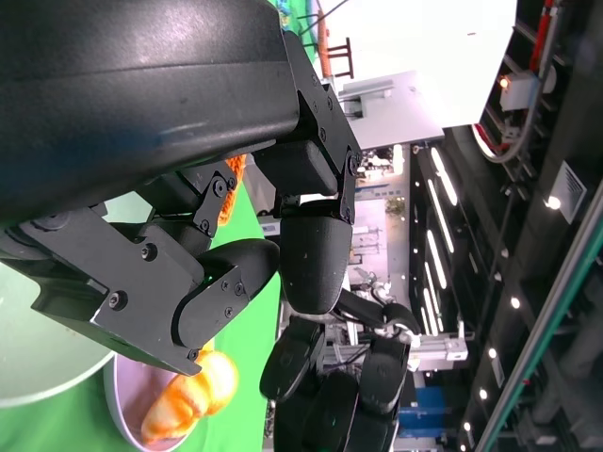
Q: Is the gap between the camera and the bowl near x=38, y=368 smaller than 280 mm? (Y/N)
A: Y
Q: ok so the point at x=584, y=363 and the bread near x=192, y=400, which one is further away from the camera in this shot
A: The point at x=584, y=363 lies farther out.
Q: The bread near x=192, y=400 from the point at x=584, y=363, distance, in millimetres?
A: My estimate is 5024 mm.
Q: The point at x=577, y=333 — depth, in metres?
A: About 4.195 m from the camera.
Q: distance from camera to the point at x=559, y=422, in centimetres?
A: 493.0 cm from the camera.
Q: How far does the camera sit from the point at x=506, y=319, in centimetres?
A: 541.2 cm, roughly.
